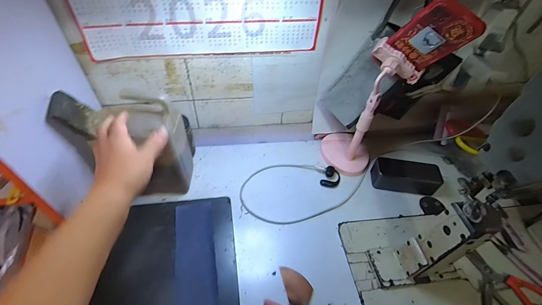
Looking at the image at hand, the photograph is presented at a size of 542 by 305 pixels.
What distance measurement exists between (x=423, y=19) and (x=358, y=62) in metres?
0.152

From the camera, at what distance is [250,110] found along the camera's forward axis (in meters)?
0.624

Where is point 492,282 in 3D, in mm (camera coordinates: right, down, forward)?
(379, 223, 467)

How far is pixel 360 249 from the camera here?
19.54 inches

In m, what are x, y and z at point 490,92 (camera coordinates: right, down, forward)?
(0.449, -0.122, 0.567)

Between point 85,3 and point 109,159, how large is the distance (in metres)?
0.305

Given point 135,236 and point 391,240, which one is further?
point 391,240

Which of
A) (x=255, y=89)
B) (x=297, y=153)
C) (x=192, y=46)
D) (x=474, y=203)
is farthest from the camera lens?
(x=297, y=153)

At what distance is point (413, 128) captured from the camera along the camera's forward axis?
0.684 meters

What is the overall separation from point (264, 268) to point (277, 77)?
383 mm

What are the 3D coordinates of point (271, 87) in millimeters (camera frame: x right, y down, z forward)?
(-1, -144, 590)

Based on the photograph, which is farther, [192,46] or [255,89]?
[255,89]

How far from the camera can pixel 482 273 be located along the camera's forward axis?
18.87 inches

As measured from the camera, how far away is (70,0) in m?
0.414

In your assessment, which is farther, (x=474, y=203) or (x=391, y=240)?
(x=391, y=240)

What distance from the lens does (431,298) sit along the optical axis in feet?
1.461

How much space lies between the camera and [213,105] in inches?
23.67

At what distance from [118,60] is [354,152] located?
525 mm

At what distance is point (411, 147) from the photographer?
0.687m

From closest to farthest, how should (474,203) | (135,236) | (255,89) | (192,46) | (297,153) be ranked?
1. (474,203)
2. (135,236)
3. (192,46)
4. (255,89)
5. (297,153)

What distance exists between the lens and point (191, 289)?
1.323 ft

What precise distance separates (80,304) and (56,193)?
0.242m

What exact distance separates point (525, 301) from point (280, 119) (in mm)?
552
